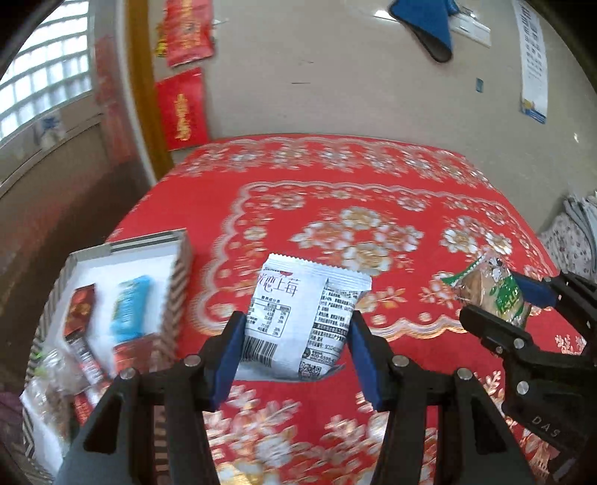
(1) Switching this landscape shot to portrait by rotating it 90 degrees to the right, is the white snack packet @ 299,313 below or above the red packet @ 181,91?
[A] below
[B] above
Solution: A
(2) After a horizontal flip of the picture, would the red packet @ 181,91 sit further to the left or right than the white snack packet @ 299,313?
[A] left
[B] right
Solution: B
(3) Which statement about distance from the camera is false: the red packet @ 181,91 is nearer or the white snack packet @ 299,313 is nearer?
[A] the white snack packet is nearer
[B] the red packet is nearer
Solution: B
